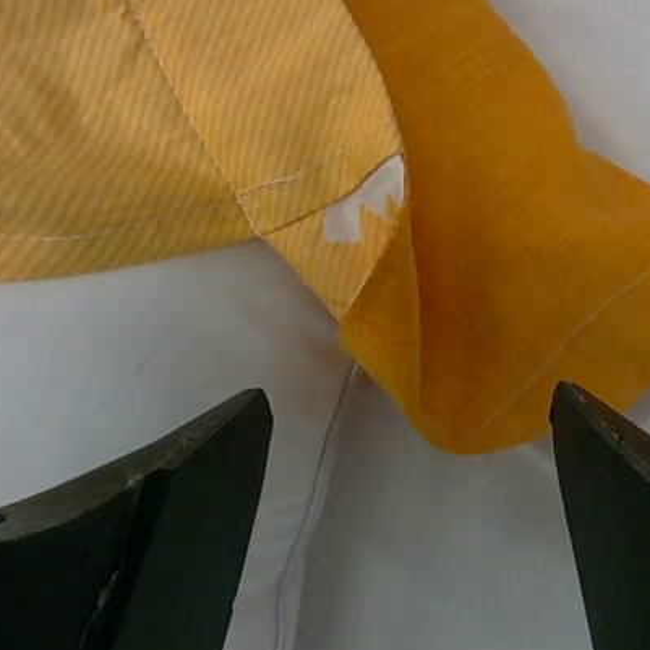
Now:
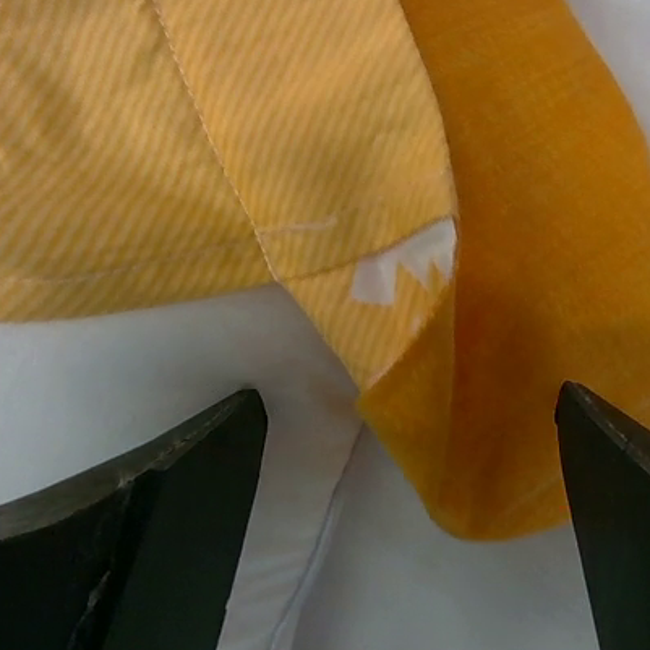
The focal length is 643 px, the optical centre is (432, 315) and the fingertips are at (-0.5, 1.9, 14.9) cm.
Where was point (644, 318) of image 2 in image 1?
[578, 238]
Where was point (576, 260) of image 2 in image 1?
[513, 196]
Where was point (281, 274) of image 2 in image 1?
[261, 229]
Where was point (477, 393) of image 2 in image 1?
[442, 319]
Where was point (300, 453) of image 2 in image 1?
[294, 394]
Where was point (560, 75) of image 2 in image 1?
[482, 54]
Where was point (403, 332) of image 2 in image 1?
[371, 259]
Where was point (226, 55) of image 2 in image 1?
[197, 48]
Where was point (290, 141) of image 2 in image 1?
[258, 112]
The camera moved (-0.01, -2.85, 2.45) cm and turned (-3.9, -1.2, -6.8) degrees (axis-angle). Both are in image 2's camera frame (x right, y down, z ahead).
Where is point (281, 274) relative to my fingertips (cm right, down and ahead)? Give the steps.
In image 1: (261, 229)
Lens distortion: small
Corrected for the turn = (261, 229) rotated by (3.9, 1.2, 6.8) degrees = (287, 166)
Parallax in y = 166 − 274 = -108 px
Pixels from centre = 166 − 315 = -149 px
Depth = (focal length × move down − pixels from centre × move ahead) / parallax = (643 × (-2.85) − (-149) × 2.45) / (-108) = (-1832.55 − (-365.05)) / (-108) = -1467.5 / (-108) = 13.6 cm
Right of the camera = (x − centre x) × depth / focal length = (281 − 432) × 13.6 / 643 = -3.2 cm
Down from the camera = (y − centre y) × depth / focal length = (274 − 315) × 13.6 / 643 = -0.9 cm
Offset = (right, down, depth) − fingertips = (-3.2, -0.9, 13.6) − (-0.5, 1.9, 14.9) = (-2.7, -2.8, -1.3) cm
Between the fingers? no
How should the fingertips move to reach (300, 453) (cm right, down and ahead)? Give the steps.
In image 1: (294, 394)
Lens distortion: small
Corrected for the turn = (294, 394) rotated by (3.9, 1.2, 6.8) degrees = (303, 334)
Parallax in y = 334 − 453 = -119 px
Pixels from centre = 334 − 315 = 19 px
Depth = (focal length × move down − pixels from centre × move ahead) / parallax = (643 × (-2.85) − 19 × 2.45) / (-119) = (-1832.55 − 46.55) / (-119) = -1879.1 / (-119) = 15.8 cm
Right of the camera = (x − centre x) × depth / focal length = (300 − 432) × 15.8 / 643 = -3.2 cm
Down from the camera = (y − centre y) × depth / focal length = (453 − 315) × 15.8 / 643 = 3.4 cm
Offset = (right, down, depth) − fingertips = (-3.2, 3.4, 15.8) − (-0.5, 1.9, 14.9) = (-2.7, 1.5, 0.9) cm
Between the fingers? maybe
